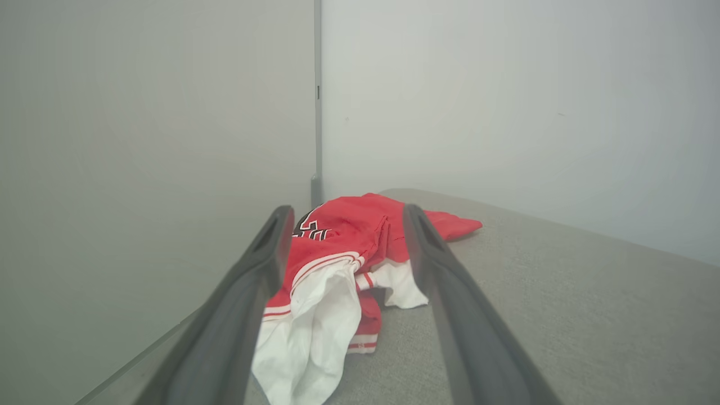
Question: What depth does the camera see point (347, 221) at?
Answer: About 34.6cm.

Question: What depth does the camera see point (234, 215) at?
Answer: About 65.4cm.

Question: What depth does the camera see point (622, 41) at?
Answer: About 44.9cm.

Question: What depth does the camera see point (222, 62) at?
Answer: About 53.8cm.

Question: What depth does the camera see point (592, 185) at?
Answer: About 54.8cm.

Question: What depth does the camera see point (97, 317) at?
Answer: About 44.1cm.

